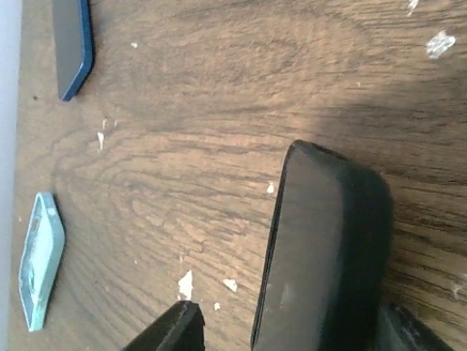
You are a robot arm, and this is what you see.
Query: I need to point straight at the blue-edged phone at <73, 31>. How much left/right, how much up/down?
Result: Slide 0.185 meters left and 0.033 meters up.
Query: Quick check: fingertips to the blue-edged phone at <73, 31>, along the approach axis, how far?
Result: Roughly 0.302 meters ahead of the tips.
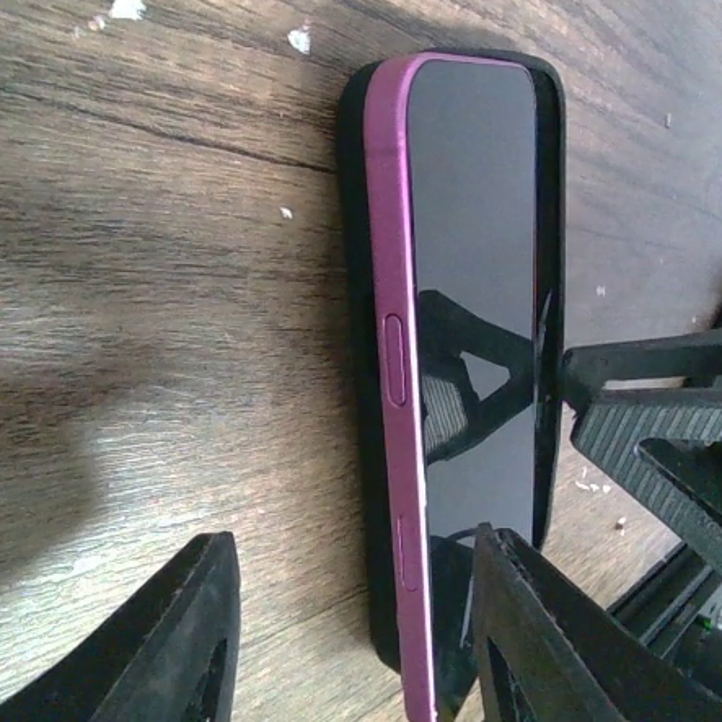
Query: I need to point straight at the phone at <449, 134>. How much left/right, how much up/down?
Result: Slide 0.019 meters right and 0.055 meters up.
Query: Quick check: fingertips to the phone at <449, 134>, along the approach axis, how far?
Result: Roughly 0.060 meters ahead of the tips.
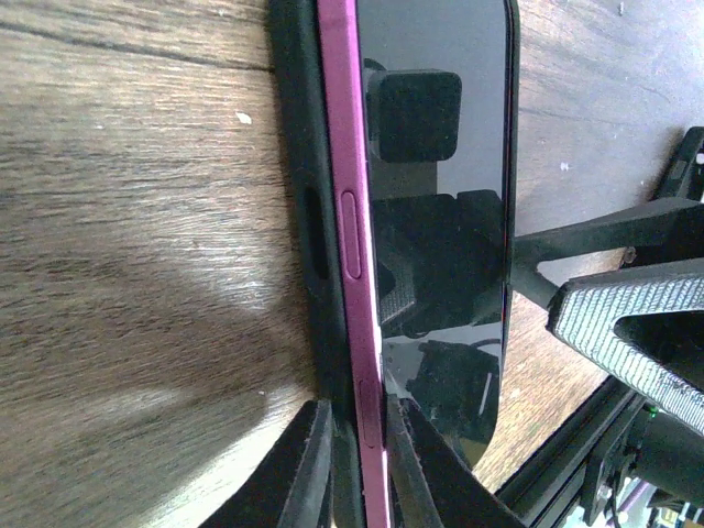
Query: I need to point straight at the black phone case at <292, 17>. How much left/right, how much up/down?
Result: Slide 0.012 meters left and 0.080 meters up.
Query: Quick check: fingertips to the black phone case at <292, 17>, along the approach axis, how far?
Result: Roughly 0.017 meters ahead of the tips.
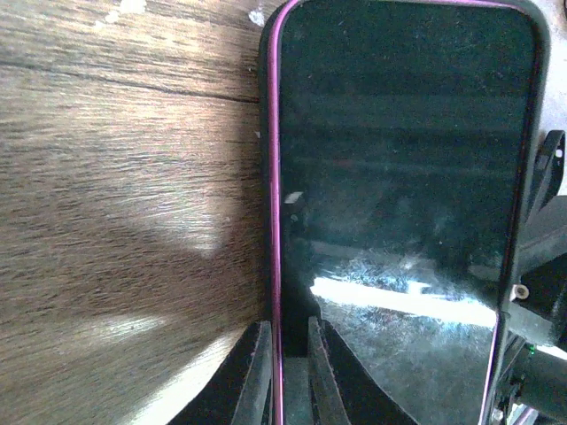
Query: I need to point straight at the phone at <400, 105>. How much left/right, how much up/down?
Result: Slide 0.032 meters right and 0.058 meters up.
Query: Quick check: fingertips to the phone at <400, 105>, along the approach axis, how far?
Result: Roughly 0.031 meters ahead of the tips.
